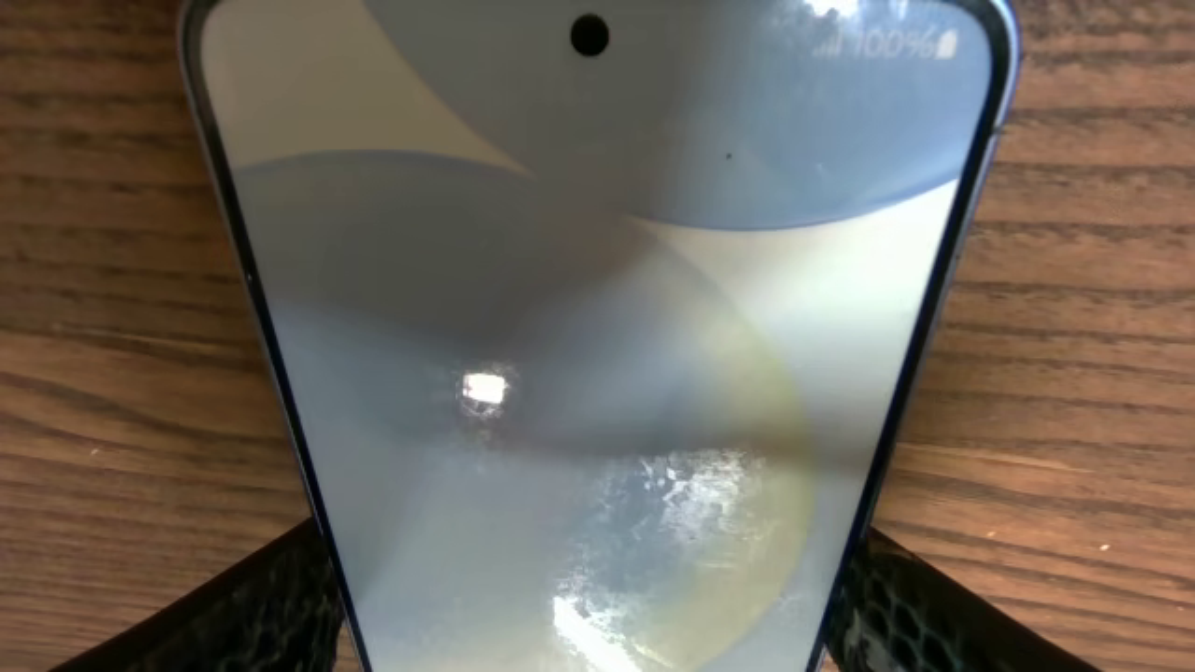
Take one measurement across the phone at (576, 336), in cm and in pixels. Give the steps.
True size ~ 7.7 cm
Opposite edges: (262, 336), (928, 336)
Size in pixels = 928 - 262 = 666 px
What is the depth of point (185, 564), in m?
0.102
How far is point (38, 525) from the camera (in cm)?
9.8
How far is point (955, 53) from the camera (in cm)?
5.5
